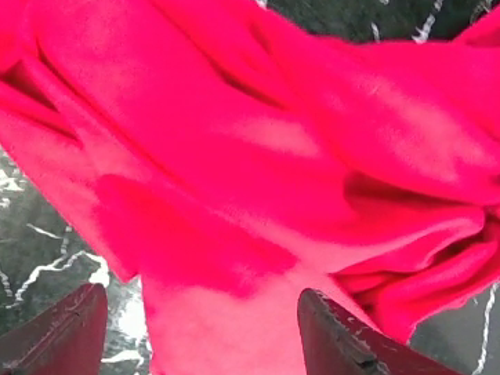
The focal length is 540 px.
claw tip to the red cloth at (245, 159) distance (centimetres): 9.1
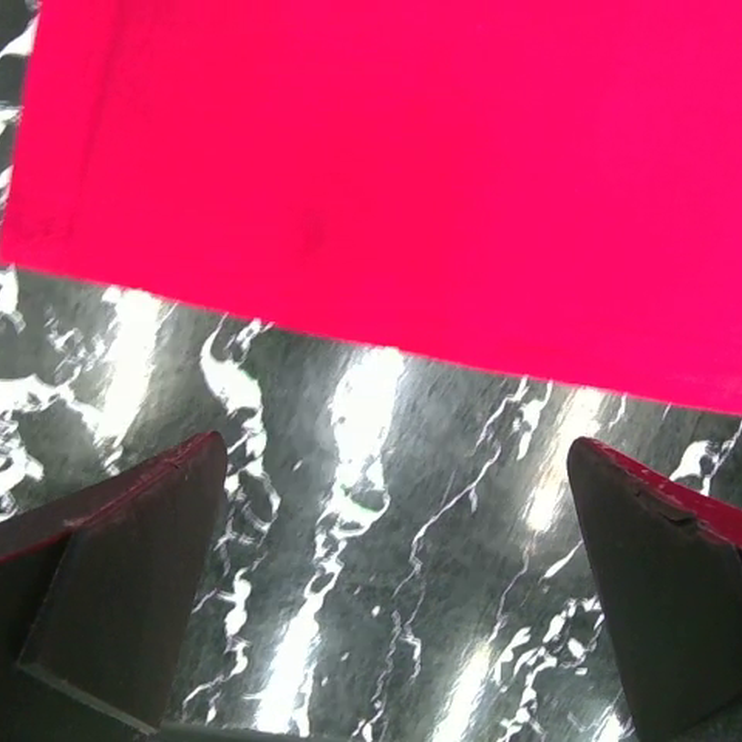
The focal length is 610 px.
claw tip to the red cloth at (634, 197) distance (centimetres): 15.9
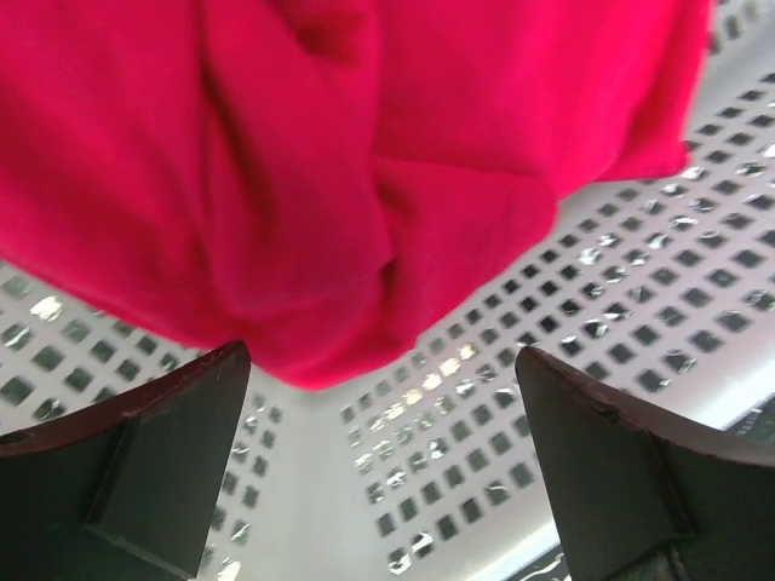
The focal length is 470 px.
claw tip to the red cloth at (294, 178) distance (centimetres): 6.6
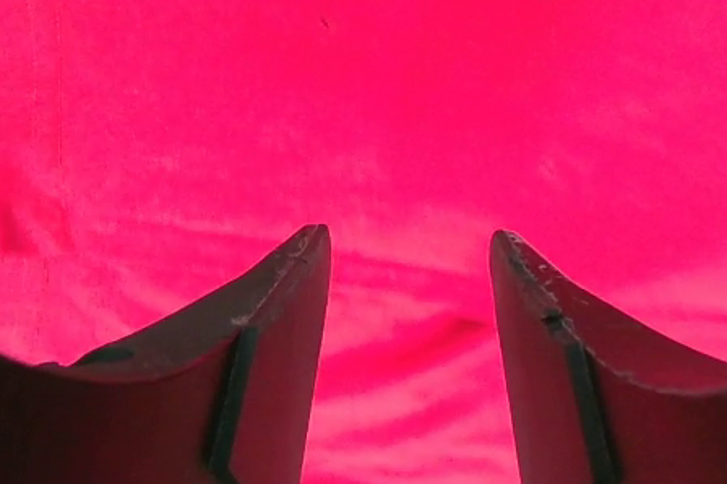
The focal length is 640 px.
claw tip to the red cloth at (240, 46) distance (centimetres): 7.8
